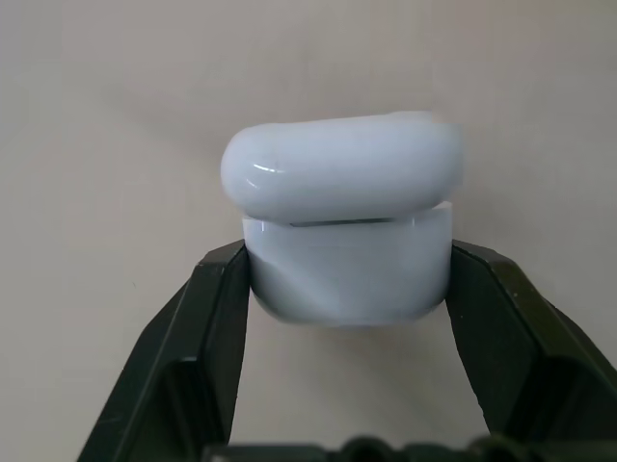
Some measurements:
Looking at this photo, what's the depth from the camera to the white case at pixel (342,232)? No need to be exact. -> 79 mm
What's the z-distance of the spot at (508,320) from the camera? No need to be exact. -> 66 mm
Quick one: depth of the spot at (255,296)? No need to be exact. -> 92 mm
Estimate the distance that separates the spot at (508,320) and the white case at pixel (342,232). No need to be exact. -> 35 mm
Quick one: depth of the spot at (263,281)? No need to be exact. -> 86 mm
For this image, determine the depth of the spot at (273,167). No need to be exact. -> 72 mm
